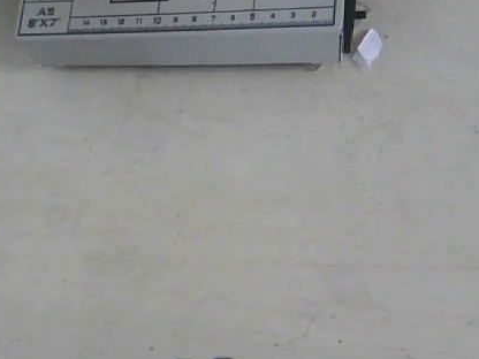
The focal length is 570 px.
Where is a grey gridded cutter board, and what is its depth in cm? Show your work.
Location: (65, 30)
Opposite edges: (17, 31), (341, 31)
Size in pixels = 341 - 17 = 324 px
True size ≈ 17.5 cm
Depth = focal length × true size / size in pixels = 570 × 17.5 / 324 = 30.8 cm
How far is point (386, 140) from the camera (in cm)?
29.7
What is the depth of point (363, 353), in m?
0.279
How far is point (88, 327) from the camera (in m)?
0.316
